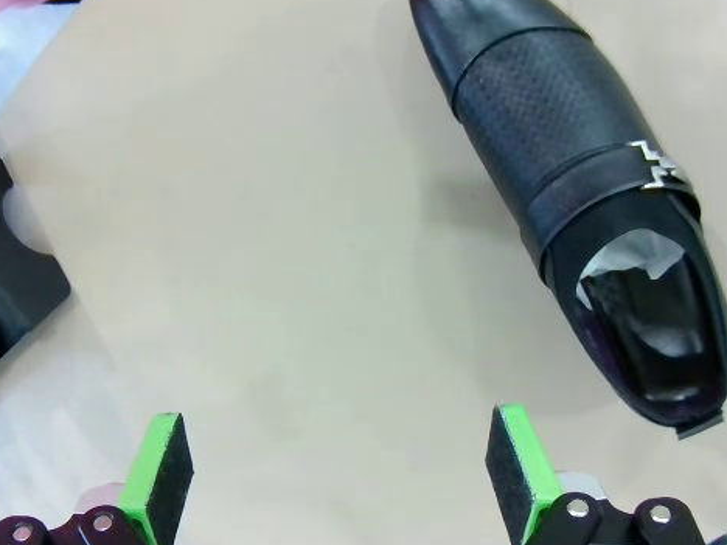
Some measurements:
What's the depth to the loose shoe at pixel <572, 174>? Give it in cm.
From the lens, the loose shoe at pixel <572, 174> is about 23 cm away.

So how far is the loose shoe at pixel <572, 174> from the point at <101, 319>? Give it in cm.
As the crow flies, the loose shoe at pixel <572, 174> to the point at <101, 319> is 39 cm.

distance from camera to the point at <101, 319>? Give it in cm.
The z-distance from the camera to the point at <101, 319> is 45 cm.

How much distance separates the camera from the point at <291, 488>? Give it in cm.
The point at <291, 488> is at a depth of 43 cm.

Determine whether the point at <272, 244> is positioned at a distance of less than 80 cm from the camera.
yes

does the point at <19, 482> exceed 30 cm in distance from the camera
yes

